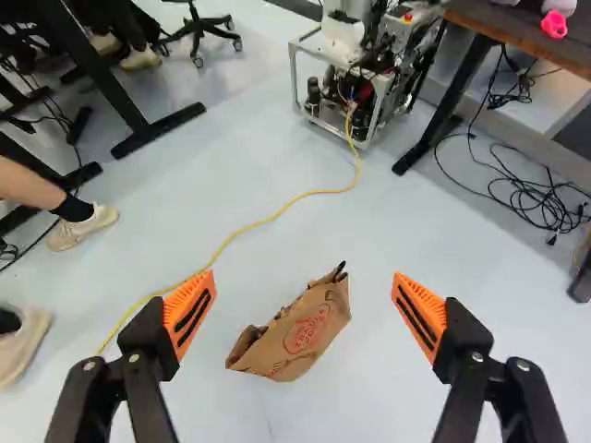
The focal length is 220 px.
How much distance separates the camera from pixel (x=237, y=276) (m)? 0.897 m
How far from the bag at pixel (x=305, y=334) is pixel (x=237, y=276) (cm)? 38.7 cm
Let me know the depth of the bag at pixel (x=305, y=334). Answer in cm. 65.1 cm
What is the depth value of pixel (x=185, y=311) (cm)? 13.2 cm
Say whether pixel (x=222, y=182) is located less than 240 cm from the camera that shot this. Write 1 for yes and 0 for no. 1
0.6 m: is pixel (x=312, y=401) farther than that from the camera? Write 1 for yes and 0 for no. 1
